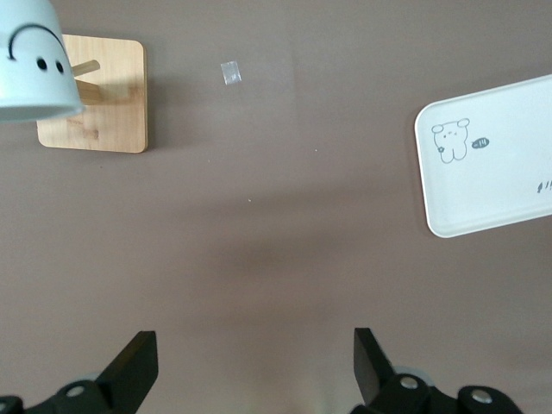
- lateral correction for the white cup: Left
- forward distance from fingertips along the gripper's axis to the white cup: 8 centimetres
